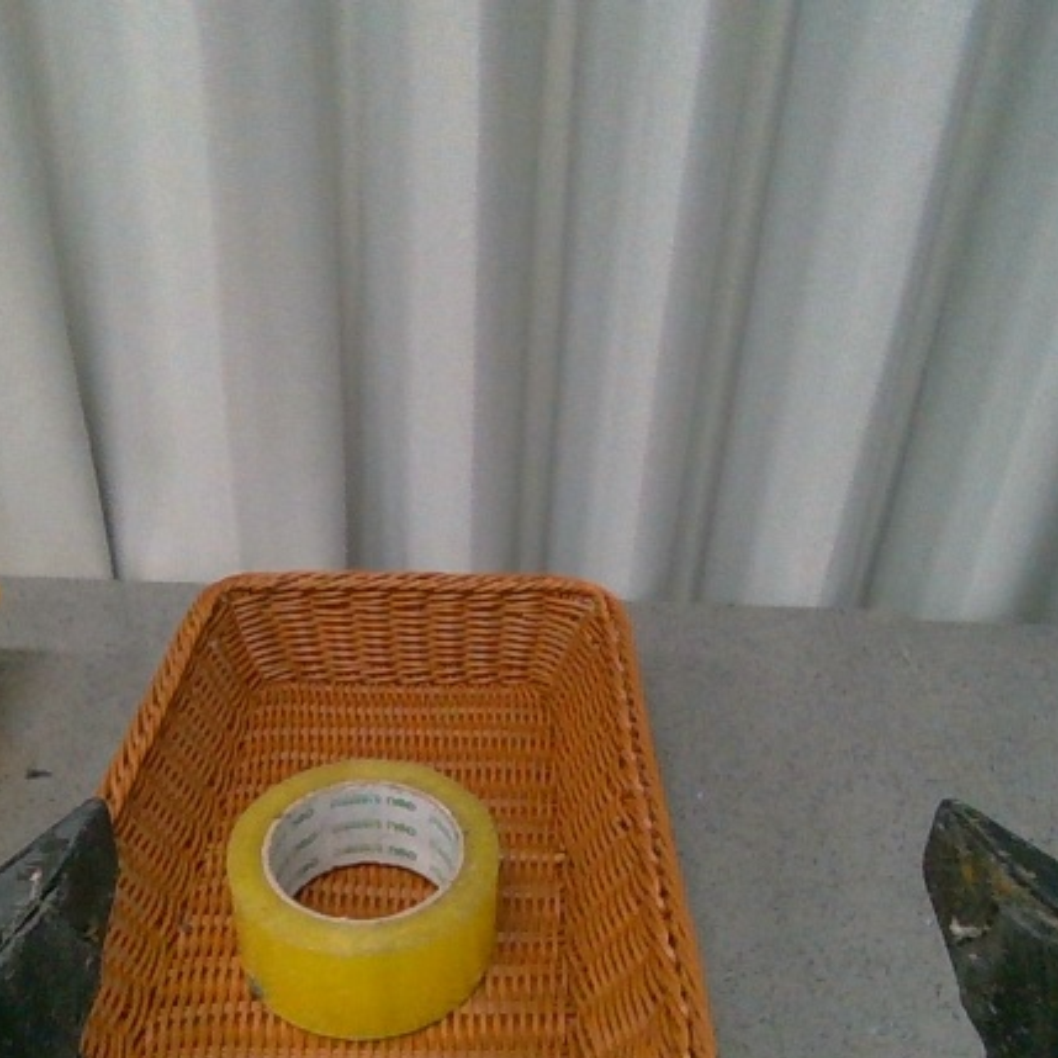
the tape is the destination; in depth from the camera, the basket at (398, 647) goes closer
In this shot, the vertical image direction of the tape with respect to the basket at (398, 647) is down.
